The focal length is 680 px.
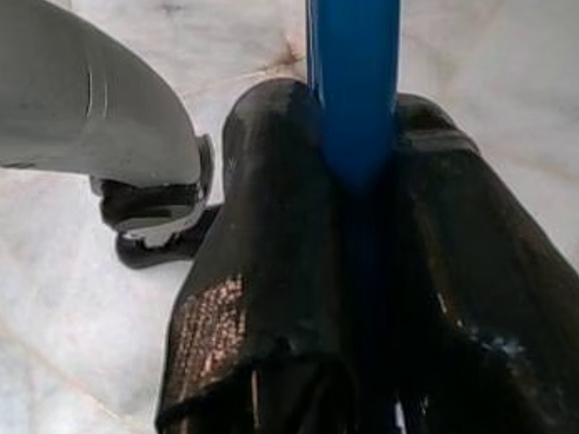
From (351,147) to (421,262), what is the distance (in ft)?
0.053

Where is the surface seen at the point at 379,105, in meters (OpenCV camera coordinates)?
(0.010, -0.012, 0.072)

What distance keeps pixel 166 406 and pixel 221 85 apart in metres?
0.805

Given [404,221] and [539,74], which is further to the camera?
[539,74]

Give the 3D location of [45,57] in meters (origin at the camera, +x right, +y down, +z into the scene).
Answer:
(-0.115, -0.075, 0.314)

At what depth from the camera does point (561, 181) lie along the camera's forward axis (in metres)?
0.835

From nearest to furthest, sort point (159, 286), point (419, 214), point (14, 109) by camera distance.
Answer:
point (419, 214) → point (14, 109) → point (159, 286)

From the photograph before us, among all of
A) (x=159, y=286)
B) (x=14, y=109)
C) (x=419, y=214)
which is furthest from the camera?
(x=159, y=286)

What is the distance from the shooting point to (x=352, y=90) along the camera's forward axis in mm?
72

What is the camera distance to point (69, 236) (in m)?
0.850

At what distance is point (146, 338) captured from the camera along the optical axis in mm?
787

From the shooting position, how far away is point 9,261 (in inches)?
33.62

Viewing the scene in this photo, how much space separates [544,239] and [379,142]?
0.020 m

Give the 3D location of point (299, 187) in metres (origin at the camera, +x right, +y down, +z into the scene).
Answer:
(0.001, -0.003, 0.068)

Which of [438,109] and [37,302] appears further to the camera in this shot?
[37,302]

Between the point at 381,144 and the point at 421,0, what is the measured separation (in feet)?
3.058

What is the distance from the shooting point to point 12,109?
307 mm

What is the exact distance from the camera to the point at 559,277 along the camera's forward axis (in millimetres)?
63

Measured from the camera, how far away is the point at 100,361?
0.790m

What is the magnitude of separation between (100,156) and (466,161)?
0.326 metres

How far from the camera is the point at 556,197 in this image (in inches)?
32.58

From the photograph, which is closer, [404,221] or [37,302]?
[404,221]

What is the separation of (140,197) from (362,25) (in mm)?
420
